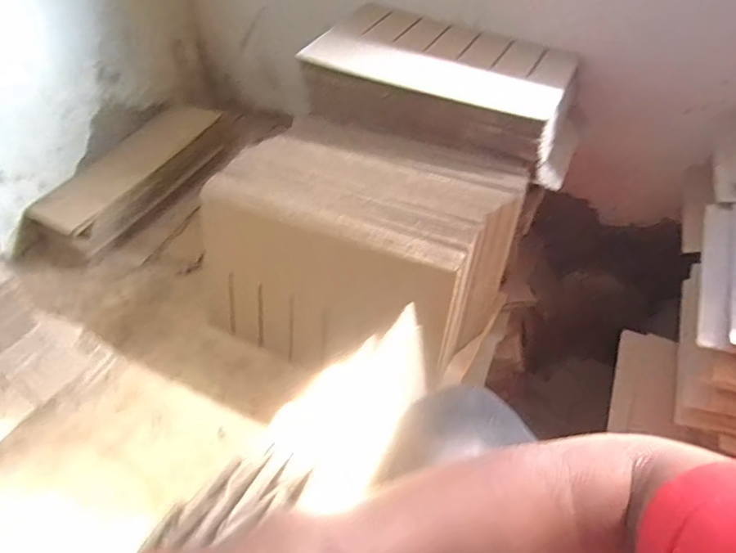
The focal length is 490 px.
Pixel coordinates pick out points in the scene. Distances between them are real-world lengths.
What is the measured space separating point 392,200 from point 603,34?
0.377 meters

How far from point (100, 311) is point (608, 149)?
2.698ft

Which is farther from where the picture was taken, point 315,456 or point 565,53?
point 565,53

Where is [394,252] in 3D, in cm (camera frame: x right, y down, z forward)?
(2.9, -2.6, 52.5)

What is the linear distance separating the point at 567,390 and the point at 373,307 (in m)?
0.692

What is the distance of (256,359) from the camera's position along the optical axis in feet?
2.201

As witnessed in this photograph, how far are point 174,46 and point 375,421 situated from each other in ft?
2.838

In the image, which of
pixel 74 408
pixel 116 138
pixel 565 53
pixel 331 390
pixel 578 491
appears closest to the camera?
pixel 578 491

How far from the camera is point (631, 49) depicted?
643 millimetres

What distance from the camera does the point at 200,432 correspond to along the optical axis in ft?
1.963

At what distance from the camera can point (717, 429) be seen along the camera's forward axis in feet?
1.465

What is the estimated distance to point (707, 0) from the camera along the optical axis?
0.570 meters

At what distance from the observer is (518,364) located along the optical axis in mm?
771

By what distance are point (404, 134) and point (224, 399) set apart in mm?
428

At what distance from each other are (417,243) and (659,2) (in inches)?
16.72

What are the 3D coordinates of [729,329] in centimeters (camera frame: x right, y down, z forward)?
(30.2, 4.4, 40.5)

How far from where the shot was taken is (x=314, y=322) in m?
0.627

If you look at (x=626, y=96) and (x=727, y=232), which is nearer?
(x=727, y=232)

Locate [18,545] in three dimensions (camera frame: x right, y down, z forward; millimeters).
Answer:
(-382, 294, 531)

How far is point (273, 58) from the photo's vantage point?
3.155ft

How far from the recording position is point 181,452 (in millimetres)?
581

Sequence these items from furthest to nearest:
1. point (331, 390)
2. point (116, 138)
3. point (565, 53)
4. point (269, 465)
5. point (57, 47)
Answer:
point (116, 138)
point (57, 47)
point (565, 53)
point (331, 390)
point (269, 465)

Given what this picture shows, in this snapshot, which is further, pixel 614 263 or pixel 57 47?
pixel 614 263
